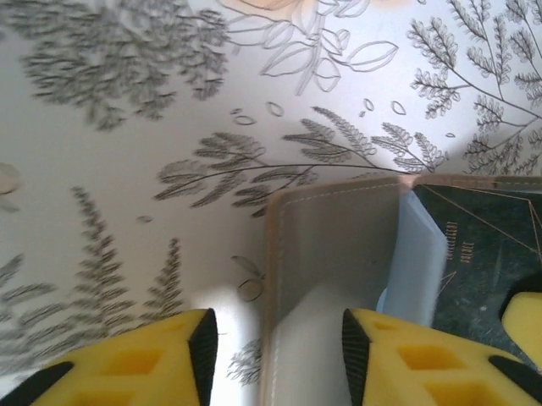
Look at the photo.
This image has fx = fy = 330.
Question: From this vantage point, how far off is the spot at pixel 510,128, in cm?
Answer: 14.3

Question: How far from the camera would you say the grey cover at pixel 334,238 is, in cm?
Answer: 11.3

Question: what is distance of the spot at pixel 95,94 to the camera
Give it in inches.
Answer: 3.2

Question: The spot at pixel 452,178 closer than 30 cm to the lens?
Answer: Yep.

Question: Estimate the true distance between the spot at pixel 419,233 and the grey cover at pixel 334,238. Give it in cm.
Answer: 2.8

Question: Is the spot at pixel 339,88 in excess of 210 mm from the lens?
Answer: Nope.

